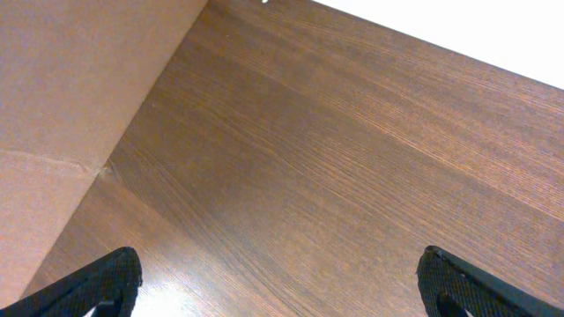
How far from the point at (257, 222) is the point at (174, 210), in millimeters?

143 mm

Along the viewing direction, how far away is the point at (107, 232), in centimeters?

48.1 cm

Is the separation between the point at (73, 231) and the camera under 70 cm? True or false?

true

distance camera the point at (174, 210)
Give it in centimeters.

45.6 cm

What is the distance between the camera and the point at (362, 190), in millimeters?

387 mm

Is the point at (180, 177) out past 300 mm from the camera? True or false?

true

